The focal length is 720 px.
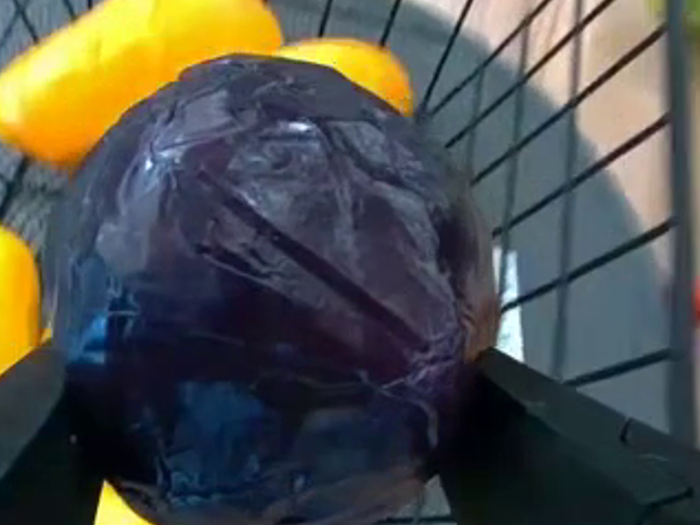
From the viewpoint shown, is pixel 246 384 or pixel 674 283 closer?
pixel 246 384

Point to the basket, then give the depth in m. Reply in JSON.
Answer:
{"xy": [674, 56], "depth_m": 0.186}

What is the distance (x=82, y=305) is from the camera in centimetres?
7.9

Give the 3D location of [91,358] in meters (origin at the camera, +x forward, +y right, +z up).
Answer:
(0.078, -0.029, -0.011)

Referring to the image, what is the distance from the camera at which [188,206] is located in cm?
7.5

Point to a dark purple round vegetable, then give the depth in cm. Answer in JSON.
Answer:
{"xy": [266, 320], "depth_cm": 7.5}

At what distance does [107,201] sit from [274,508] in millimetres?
40

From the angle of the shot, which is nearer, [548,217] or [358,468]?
[358,468]

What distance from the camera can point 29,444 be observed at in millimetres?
65

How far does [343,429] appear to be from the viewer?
0.262ft

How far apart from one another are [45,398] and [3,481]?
17 mm

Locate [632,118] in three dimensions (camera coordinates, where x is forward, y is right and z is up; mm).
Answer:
(339, 121, 64)

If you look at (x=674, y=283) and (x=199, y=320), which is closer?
(x=199, y=320)

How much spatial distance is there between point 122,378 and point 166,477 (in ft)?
0.042

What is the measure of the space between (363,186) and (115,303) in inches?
1.20

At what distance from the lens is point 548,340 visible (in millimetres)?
282

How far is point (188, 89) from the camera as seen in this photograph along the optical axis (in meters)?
0.086

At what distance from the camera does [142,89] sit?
0.768ft

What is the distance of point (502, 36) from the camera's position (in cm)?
34.3
